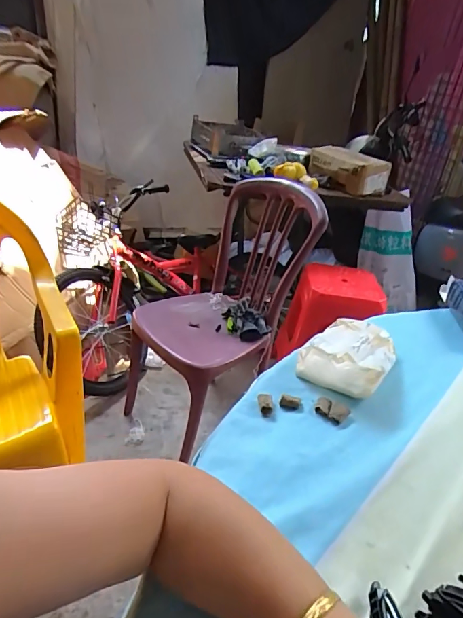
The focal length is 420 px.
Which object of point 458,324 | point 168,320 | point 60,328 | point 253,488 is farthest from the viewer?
point 168,320

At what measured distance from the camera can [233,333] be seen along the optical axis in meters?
1.392

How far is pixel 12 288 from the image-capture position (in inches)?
65.79

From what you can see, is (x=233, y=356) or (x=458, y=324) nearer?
(x=458, y=324)

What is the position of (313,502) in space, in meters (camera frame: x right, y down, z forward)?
(0.076, 0.178, 0.389)

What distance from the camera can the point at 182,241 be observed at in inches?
86.66

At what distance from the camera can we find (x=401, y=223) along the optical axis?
6.901 ft

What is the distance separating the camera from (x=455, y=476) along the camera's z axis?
0.437 m

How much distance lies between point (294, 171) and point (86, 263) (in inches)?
40.06

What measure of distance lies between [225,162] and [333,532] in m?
1.845

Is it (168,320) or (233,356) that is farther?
(168,320)

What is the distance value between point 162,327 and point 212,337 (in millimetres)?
171

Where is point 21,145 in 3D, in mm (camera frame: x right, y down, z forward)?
(-999, -776, 2017)

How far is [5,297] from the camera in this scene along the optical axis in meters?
1.640

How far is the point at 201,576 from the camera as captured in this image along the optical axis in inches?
11.39

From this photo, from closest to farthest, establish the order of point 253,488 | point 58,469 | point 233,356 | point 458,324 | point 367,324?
point 58,469 → point 253,488 → point 367,324 → point 458,324 → point 233,356

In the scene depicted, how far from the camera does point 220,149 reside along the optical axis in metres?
2.216

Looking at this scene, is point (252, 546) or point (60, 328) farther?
point (60, 328)

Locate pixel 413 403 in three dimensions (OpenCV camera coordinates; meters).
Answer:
(0.227, 0.118, 0.531)

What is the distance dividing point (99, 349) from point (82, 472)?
157.7 centimetres

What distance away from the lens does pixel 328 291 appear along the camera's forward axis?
1616mm

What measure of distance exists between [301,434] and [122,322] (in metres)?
1.546

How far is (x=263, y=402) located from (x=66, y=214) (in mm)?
1650
